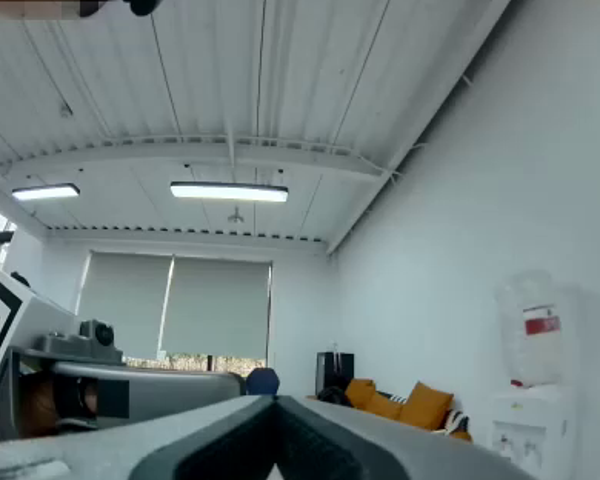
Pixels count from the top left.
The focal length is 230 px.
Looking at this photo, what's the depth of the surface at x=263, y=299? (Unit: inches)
The camera sees the surface at x=263, y=299 at a depth of 145.4 in.
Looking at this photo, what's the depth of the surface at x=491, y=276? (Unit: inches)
The camera sees the surface at x=491, y=276 at a depth of 46.9 in.
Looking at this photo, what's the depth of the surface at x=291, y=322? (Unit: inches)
The camera sees the surface at x=291, y=322 at a depth of 138.5 in.
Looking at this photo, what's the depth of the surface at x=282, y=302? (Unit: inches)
The camera sees the surface at x=282, y=302 at a depth of 143.7 in.
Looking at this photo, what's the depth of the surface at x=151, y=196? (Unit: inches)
The camera sees the surface at x=151, y=196 at a depth of 110.1 in.
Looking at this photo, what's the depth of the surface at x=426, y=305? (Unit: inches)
The camera sees the surface at x=426, y=305 at a depth of 67.8 in.
